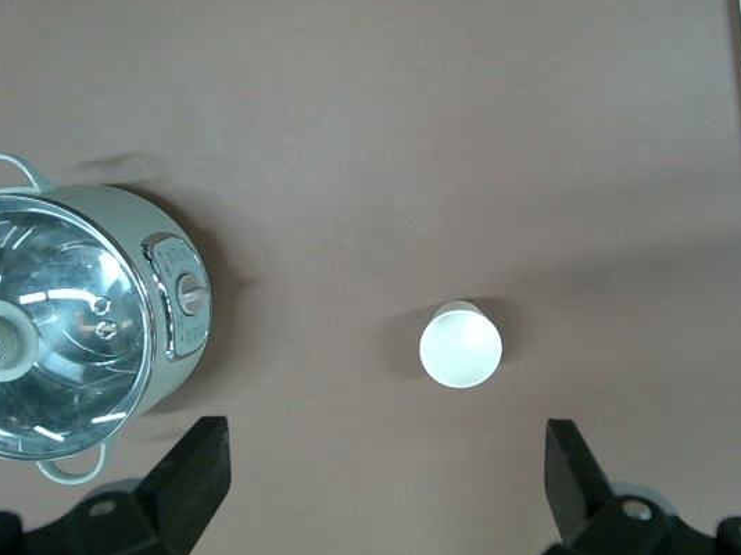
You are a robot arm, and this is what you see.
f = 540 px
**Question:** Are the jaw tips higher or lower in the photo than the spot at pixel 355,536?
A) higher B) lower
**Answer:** A) higher

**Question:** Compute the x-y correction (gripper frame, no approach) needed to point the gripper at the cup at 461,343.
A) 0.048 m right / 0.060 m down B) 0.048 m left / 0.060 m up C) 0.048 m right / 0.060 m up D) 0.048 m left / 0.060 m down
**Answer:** A) 0.048 m right / 0.060 m down

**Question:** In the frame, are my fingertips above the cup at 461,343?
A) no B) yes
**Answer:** A) no

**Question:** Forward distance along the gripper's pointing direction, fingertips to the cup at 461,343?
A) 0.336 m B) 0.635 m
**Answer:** A) 0.336 m

